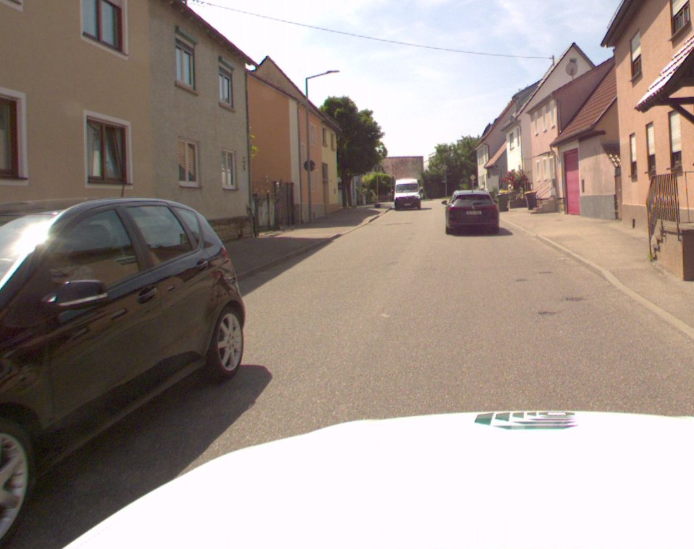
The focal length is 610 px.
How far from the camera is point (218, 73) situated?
2083 centimetres

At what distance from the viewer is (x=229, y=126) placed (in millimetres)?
21918

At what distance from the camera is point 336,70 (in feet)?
104

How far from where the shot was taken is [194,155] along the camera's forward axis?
1935 centimetres

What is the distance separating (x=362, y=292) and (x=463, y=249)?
6058mm

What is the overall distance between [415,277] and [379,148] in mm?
53402

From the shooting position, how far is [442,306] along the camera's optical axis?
7728mm

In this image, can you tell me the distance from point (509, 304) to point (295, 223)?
2535cm

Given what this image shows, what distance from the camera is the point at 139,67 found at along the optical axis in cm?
1548

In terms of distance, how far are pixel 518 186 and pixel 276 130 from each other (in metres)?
15.6

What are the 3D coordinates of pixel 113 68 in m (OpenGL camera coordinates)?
(-4.75, 4.36, -14.37)

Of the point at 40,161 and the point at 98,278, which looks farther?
the point at 40,161

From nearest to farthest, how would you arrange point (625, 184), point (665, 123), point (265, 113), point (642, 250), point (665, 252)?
point (665, 252) → point (642, 250) → point (665, 123) → point (625, 184) → point (265, 113)

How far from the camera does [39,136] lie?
39.3 ft

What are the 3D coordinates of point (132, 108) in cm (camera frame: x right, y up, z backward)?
(-459, 373, -1523)

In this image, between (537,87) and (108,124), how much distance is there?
1303 inches

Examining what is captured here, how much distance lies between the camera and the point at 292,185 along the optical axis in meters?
32.1

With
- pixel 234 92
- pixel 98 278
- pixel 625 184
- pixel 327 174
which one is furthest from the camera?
pixel 327 174

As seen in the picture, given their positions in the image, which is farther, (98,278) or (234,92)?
(234,92)

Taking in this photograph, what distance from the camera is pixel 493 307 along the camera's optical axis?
7421 millimetres

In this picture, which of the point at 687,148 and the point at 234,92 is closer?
the point at 687,148

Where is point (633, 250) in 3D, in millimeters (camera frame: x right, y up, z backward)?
(5631, 369, -11326)

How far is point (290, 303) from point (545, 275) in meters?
3.93
